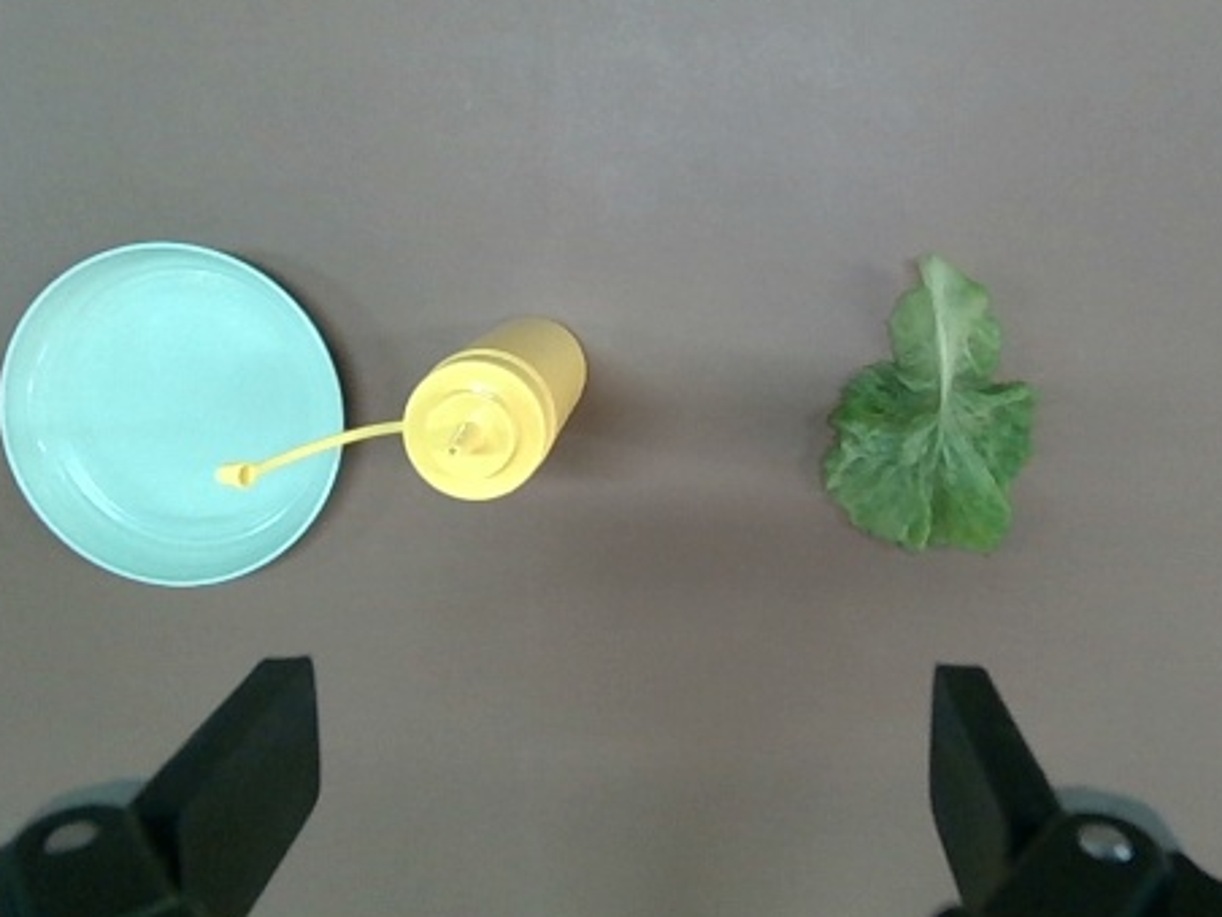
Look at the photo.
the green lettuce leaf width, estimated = 4.3 inches
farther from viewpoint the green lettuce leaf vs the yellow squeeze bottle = the green lettuce leaf
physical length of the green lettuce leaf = 6.2 inches
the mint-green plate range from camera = 24.0 inches
